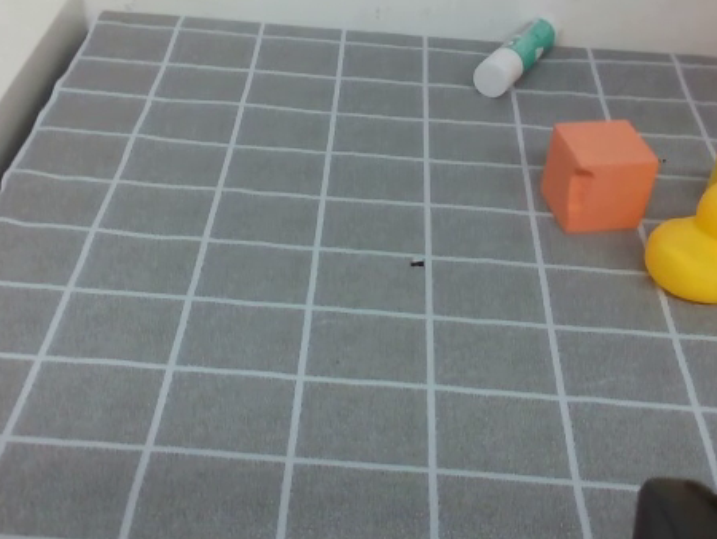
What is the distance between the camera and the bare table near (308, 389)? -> Approx. 36.1 cm.
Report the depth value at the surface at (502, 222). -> Approx. 45.3 cm.
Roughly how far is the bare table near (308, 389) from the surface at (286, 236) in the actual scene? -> Approx. 9.7 cm.
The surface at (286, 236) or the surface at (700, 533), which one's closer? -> The surface at (700, 533).
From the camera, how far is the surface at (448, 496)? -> Approx. 32.5 cm.
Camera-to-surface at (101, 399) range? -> Approx. 35.2 cm.
